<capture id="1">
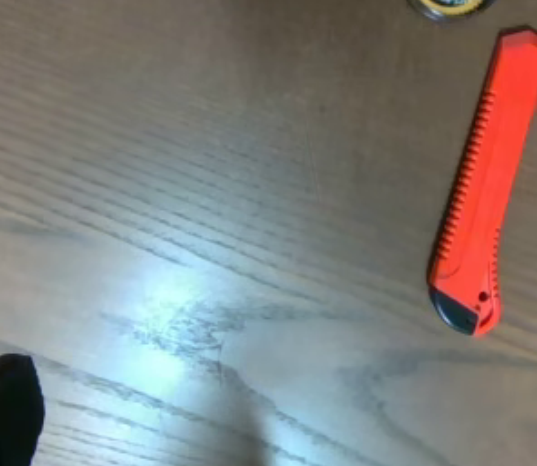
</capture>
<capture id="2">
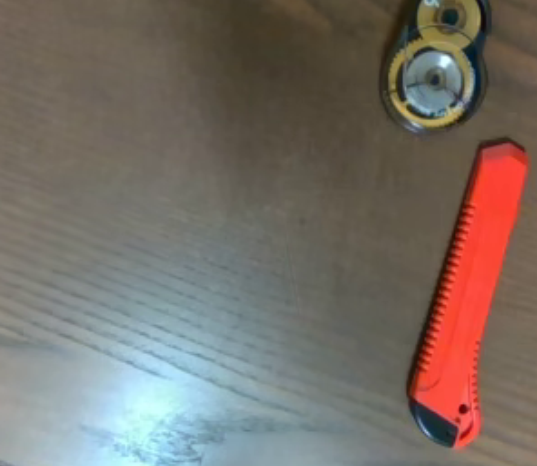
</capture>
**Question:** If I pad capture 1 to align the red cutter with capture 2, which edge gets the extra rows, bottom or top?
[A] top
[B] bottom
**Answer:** [A]

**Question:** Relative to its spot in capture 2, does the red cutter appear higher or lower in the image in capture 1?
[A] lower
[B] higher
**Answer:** [B]

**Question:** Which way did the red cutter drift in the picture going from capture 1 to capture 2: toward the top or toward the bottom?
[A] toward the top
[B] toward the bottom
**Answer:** [B]

